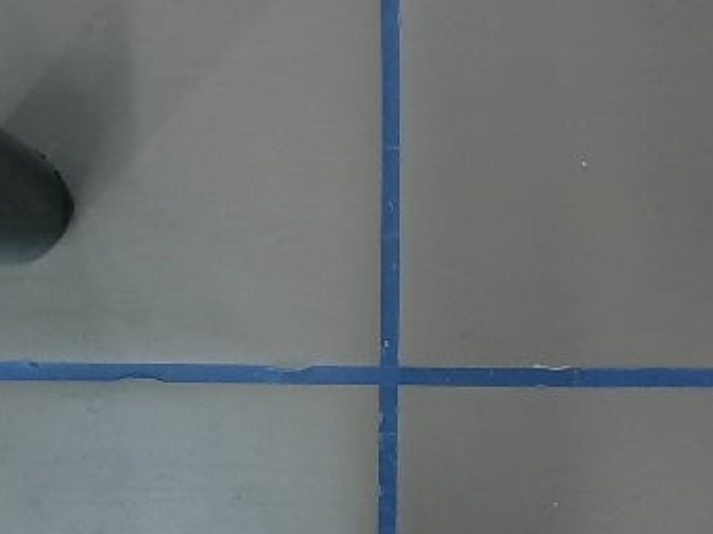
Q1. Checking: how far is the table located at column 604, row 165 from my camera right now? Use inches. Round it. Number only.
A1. 21

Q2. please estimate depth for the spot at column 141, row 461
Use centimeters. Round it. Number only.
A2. 51

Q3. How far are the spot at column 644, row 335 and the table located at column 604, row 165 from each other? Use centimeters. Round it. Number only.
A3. 9

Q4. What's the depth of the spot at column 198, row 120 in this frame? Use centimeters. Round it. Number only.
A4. 52

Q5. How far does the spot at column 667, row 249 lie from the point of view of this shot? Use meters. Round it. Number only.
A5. 0.52

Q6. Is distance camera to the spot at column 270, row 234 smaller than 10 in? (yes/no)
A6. no

